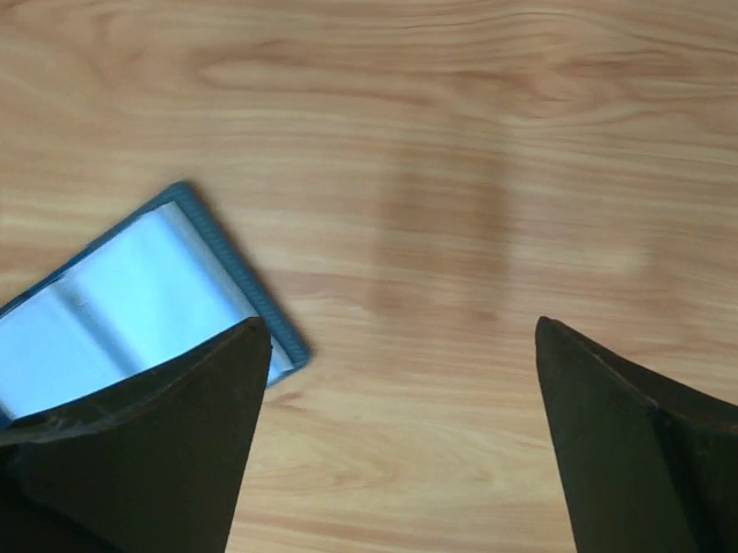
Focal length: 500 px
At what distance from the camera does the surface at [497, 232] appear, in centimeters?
Depth: 22.0 cm.
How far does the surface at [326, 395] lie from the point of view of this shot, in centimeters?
It's about 25.2 cm away.
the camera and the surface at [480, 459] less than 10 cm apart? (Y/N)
N
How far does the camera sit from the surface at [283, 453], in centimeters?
The camera is 26.5 cm from the surface at [283, 453].
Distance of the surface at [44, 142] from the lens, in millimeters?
The surface at [44, 142] sits about 234 mm away.
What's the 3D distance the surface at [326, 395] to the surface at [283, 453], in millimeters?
About 43 mm, straight-line.
